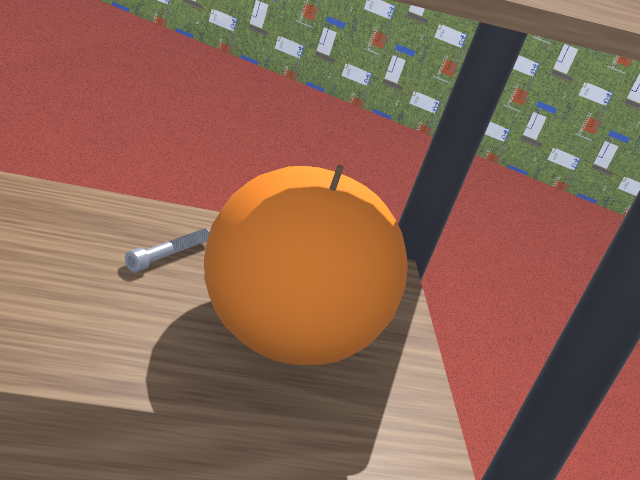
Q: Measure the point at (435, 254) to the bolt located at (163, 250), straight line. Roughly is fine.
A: Just about 8 feet.
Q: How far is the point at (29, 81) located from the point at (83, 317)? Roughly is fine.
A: Best guess: 9 feet.
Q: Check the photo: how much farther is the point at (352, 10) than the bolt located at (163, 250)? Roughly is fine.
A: 10 feet farther.
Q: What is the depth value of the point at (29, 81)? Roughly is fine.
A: Looks like 10 feet.
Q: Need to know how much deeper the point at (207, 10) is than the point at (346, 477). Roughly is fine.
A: About 11 feet.
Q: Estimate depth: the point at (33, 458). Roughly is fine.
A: 1 foot from the camera.
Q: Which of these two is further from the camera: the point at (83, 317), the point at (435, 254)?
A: It's the point at (435, 254).
